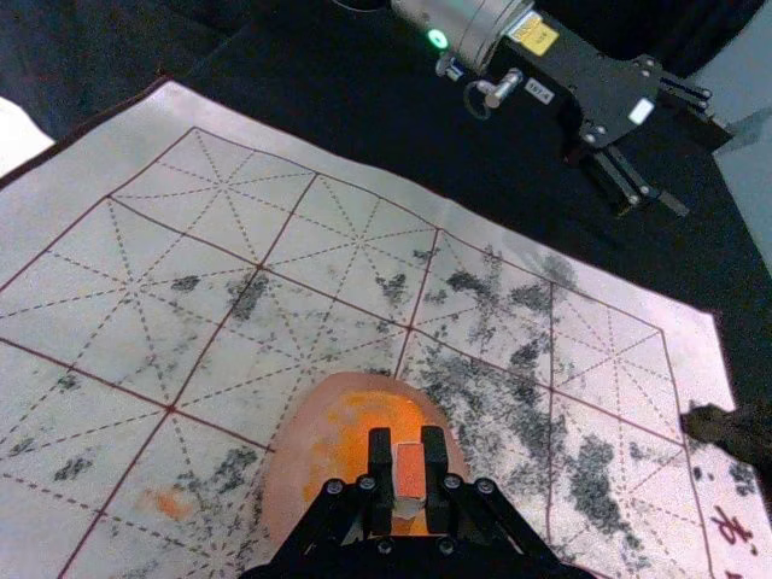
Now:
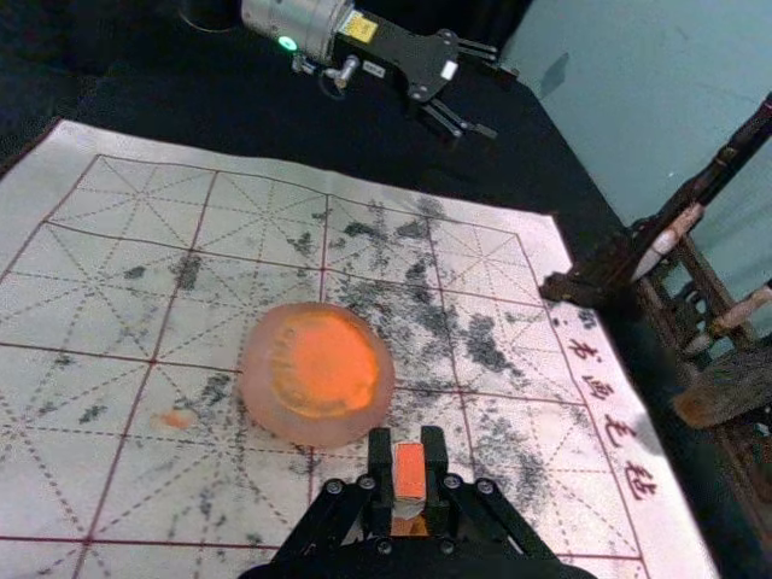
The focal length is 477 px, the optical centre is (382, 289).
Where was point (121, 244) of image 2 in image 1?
[182, 242]
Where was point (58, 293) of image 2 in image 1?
[91, 292]
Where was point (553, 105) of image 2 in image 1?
[734, 168]
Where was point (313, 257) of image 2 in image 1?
[401, 308]
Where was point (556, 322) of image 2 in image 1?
[698, 474]
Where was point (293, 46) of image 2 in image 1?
[444, 43]
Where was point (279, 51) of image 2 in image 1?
[423, 46]
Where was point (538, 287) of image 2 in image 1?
[680, 415]
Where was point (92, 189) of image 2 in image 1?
[173, 168]
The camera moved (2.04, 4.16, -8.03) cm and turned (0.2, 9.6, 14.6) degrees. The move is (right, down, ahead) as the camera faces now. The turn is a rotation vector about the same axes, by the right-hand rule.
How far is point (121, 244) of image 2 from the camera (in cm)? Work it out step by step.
Same point in image 1: (182, 242)
Lens distortion: small
Without the rotation = (182, 242) rotated by (-0.2, -9.6, -14.6) degrees = (75, 307)
Disparity in y = 307 − 244 = 63 px
Pixels from centre = 307 − 289 = 18 px
Depth = (focal length × move down − pixels from centre × move ahead) ÷ disparity = (477 × 4.16 − 18 × (-8.03)) ÷ 63 = (1984.32 − (-144.54)) ÷ 63 = 2128.86 ÷ 63 = 33.8 cm
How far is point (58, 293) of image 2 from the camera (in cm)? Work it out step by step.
Same point in image 1: (91, 292)
Lens distortion: small
Without the rotation = (91, 292) rotated by (-0.2, -9.6, -14.6) degrees = (-19, 388)
Disparity in y = 388 − 293 = 95 px
Pixels from centre = 388 − 289 = 99 px
Depth = (focal length × move down − pixels from centre × move ahead) ÷ disparity = (477 × 4.16 − 99 × (-8.03)) ÷ 95 = (1984.32 − (-794.97)) ÷ 95 = 2779.29 ÷ 95 = 29.3 cm
